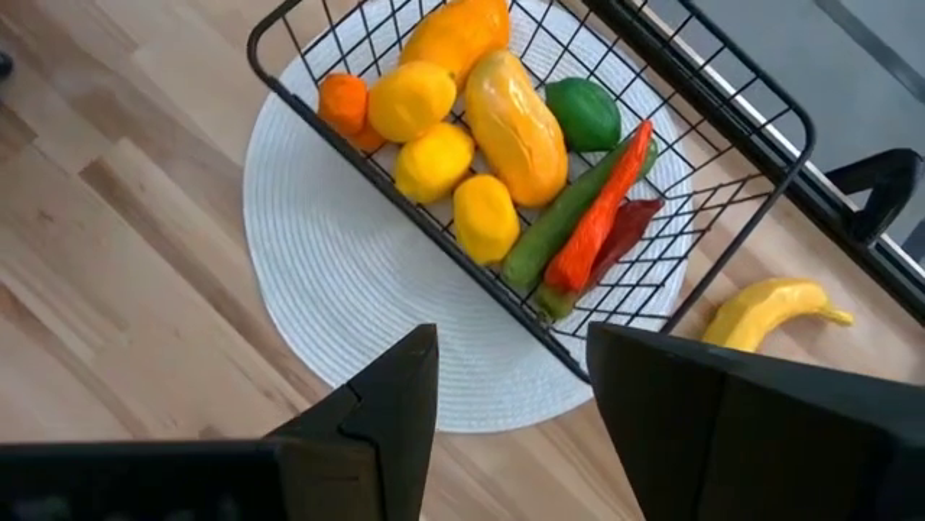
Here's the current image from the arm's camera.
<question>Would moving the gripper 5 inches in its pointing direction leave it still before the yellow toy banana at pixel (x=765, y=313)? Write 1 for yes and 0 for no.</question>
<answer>1</answer>
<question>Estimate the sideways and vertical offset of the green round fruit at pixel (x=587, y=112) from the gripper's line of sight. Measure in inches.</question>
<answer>3.1 inches right, 1.5 inches up</answer>
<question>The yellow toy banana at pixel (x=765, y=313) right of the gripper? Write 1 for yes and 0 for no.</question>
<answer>1</answer>
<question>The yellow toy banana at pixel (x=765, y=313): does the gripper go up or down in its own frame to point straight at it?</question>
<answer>down</answer>
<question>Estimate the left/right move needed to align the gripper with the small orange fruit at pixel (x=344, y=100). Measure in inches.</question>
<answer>3.8 inches left</answer>
